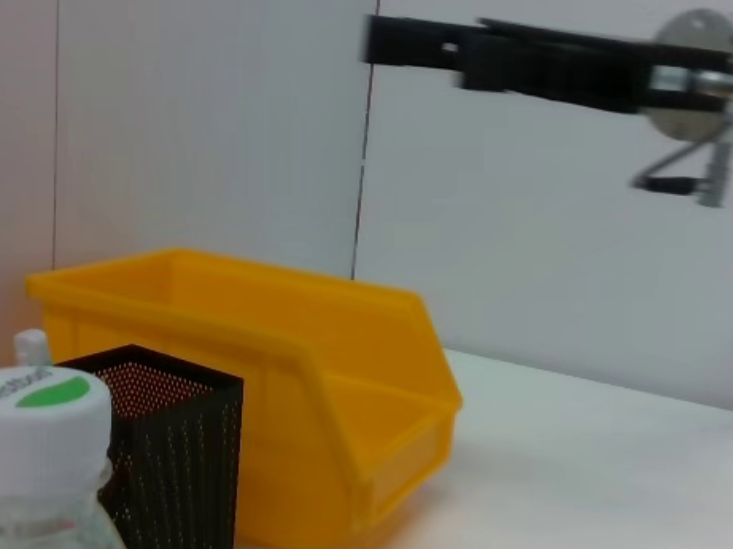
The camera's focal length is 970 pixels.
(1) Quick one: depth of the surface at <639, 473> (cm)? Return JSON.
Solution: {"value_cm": 66.4}
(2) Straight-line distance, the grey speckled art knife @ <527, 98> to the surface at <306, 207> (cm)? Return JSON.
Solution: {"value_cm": null}
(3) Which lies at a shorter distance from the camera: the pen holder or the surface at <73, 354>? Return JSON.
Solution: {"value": "pen holder"}
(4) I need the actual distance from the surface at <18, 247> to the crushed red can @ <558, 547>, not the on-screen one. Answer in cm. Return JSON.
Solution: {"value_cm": null}
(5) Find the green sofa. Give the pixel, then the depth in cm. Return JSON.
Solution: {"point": null, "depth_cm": null}
